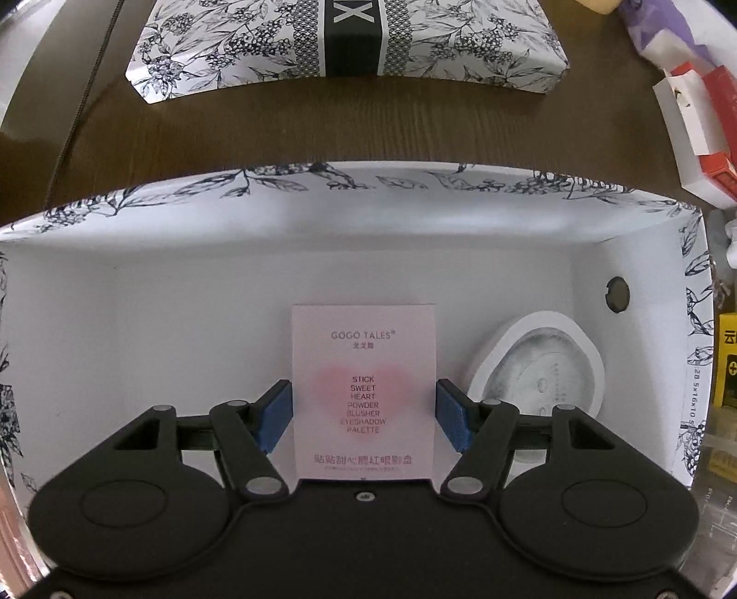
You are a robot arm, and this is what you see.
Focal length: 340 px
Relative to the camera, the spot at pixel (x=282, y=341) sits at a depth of 167 mm.
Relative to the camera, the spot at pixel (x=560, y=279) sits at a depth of 163 mm.
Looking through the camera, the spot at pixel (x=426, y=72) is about 174 mm away.
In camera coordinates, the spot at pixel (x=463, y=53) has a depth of 154 mm.
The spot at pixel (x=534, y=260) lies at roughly 163 mm from the camera.
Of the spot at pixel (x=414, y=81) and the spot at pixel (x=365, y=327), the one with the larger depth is the spot at pixel (x=414, y=81).
